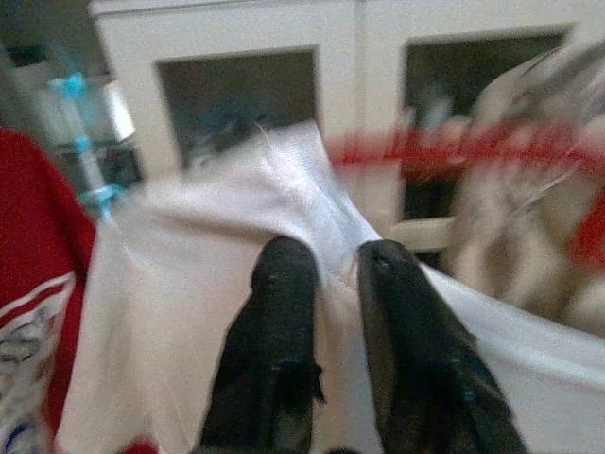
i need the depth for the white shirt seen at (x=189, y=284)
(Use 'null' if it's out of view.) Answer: 123 millimeters
